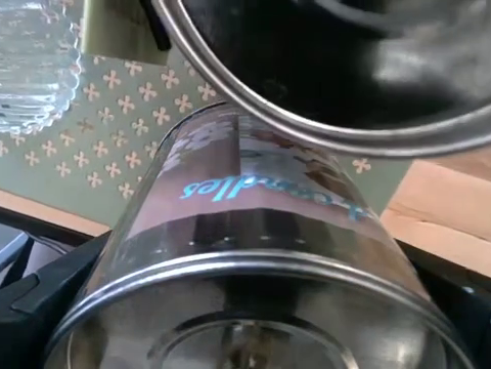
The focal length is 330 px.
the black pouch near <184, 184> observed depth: Not visible.
